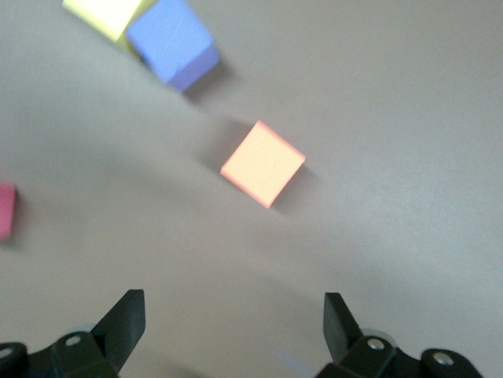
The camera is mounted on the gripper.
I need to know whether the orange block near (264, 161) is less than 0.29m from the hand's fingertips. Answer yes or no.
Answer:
Yes.
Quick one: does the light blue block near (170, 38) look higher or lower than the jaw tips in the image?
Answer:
Higher.
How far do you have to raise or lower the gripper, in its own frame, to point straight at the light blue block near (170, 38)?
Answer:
Up 0.193m.
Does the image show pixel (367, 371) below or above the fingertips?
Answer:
Below.
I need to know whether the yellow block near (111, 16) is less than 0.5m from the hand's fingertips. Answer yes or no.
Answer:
Yes.
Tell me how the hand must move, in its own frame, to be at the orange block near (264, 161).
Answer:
Right 0.020m, up 0.080m and forward 0.138m.
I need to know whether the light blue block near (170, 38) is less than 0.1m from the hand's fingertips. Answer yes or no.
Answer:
No.
